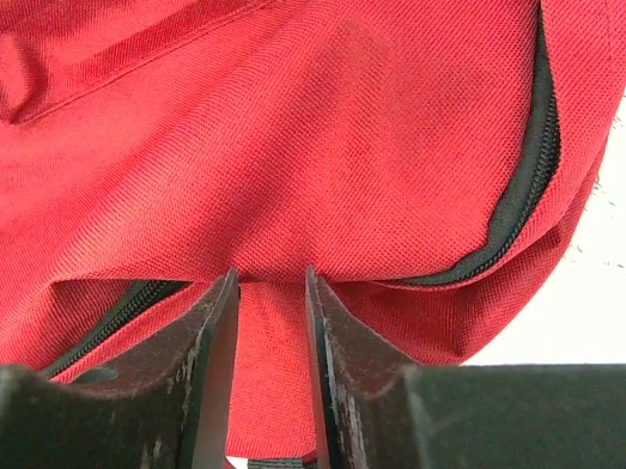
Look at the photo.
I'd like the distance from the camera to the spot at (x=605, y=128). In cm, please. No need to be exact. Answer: Approx. 12 centimeters.
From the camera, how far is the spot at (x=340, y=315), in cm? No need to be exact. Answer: Approx. 11 centimeters.
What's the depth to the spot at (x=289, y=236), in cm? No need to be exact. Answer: Approx. 14 centimeters.
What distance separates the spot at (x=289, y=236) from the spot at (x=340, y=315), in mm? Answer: Approx. 38 millimeters.
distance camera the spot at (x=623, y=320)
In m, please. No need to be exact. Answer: Approx. 0.19 meters.
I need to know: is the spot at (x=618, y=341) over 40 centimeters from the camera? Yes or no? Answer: No.
